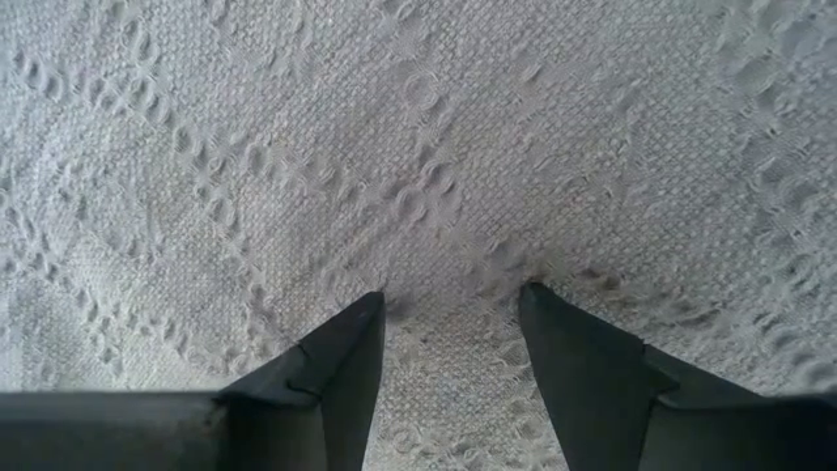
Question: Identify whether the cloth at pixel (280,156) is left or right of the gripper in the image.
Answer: left

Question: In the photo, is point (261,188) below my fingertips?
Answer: no

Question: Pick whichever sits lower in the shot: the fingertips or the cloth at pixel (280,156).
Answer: the fingertips

